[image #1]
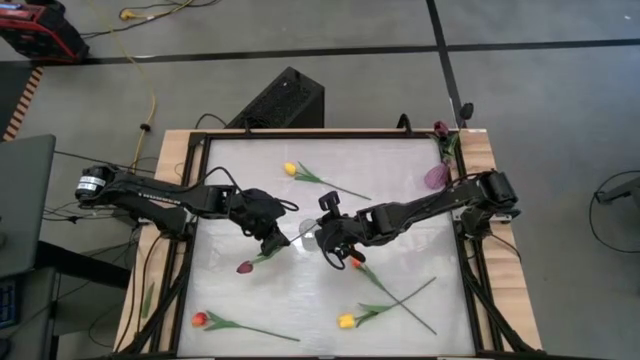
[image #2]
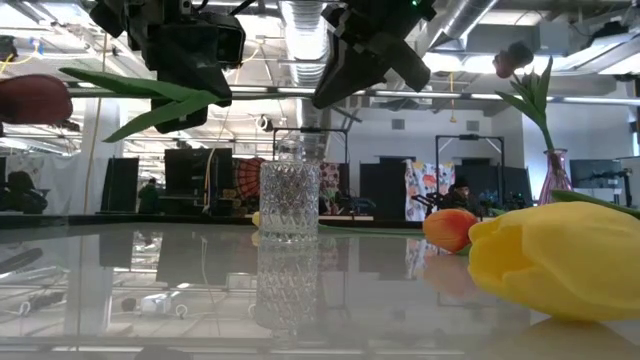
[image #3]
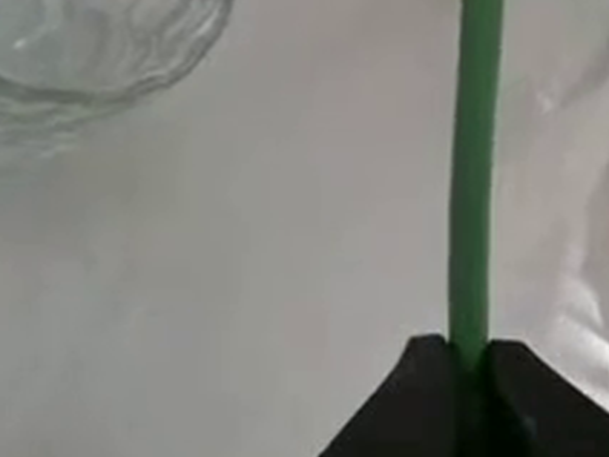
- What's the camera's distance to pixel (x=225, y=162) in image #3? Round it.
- 25 cm
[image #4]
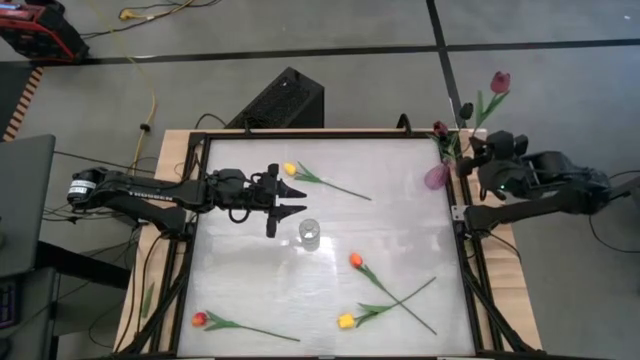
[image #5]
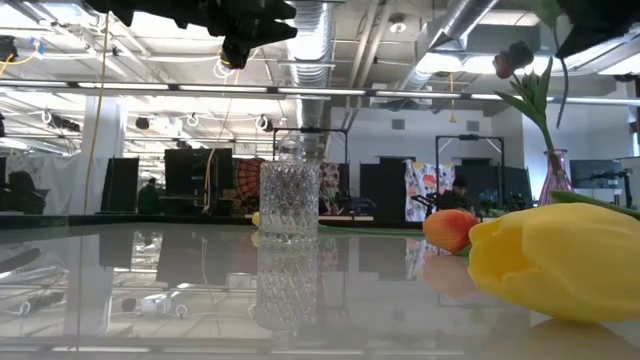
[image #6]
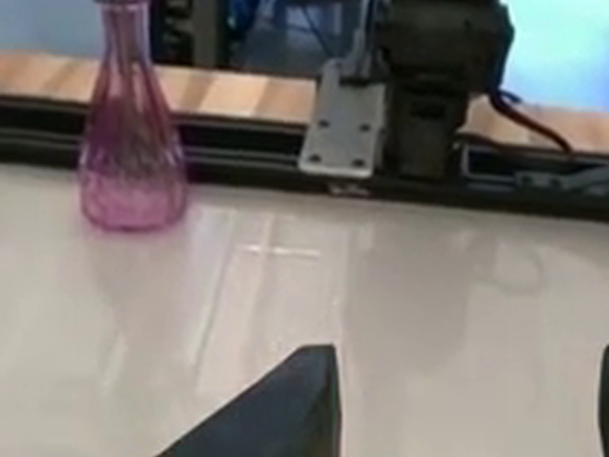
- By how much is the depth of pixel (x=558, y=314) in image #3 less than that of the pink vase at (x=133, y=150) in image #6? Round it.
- 27 cm
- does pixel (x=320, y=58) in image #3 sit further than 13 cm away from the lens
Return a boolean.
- True
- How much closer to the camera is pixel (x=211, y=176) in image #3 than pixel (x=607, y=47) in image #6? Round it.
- 295 cm
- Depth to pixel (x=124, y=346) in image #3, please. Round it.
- 23 cm
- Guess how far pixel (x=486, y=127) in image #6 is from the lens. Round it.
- 70 cm
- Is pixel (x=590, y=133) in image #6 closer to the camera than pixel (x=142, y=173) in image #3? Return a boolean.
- False
